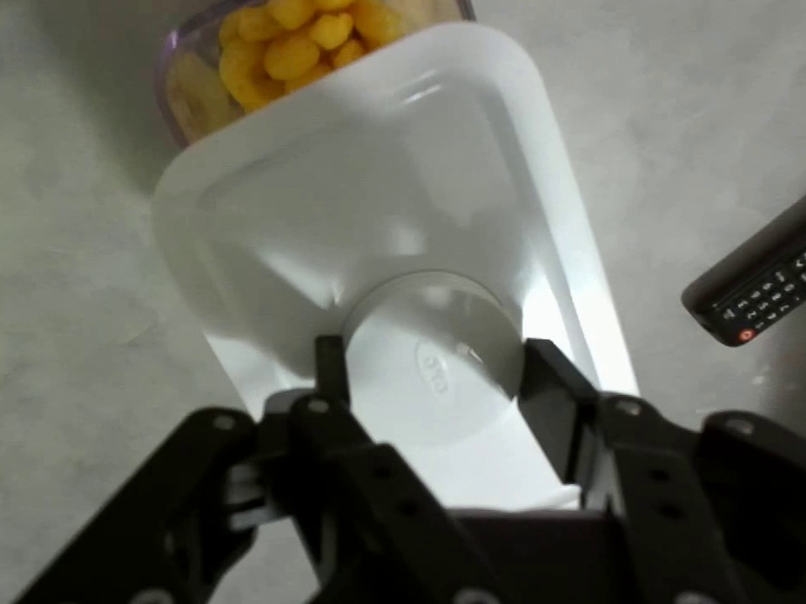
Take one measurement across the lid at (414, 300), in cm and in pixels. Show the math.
Physical size ≈ 10.7 cm
Opposite edges: (237, 388), (585, 217)
Size in pixels = sqrt((585 - 237)^2 + (388 - 217)^2) = 388 px
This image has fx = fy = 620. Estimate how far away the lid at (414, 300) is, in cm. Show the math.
Distance = focal length * physical size / size in pixels = 620 * 10.7 / 388 = 17.1 cm
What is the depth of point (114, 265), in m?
0.395
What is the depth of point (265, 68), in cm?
30.2
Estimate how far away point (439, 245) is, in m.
0.166
